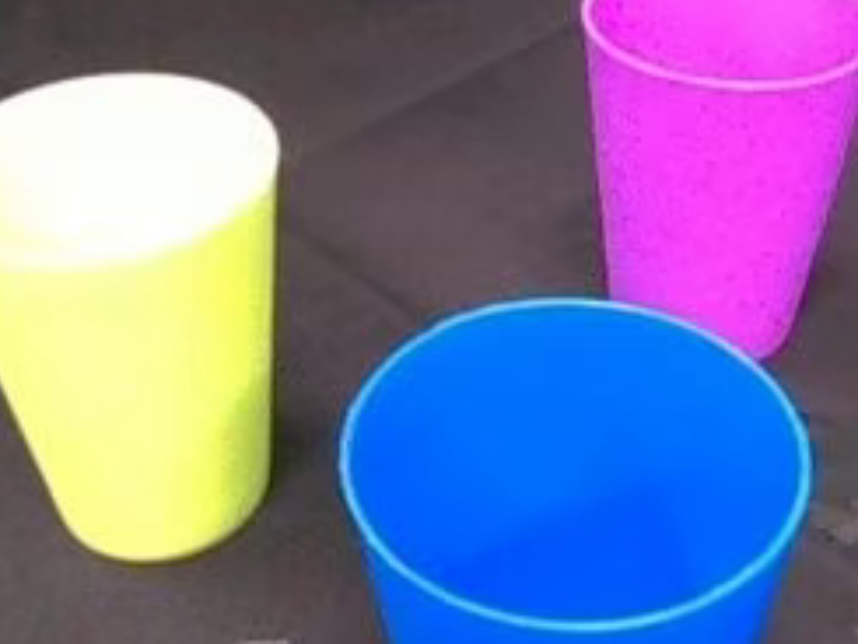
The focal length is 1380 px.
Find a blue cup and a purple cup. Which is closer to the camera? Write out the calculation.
Blue cup: at (569, 470), depth ≈ 23.1 cm
Purple cup: at (726, 208), depth ≈ 29.0 cm
Comparison: 23.1 < 29.0
Closer: blue cup
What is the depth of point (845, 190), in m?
0.39
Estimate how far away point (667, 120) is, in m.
0.28
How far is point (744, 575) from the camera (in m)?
0.17
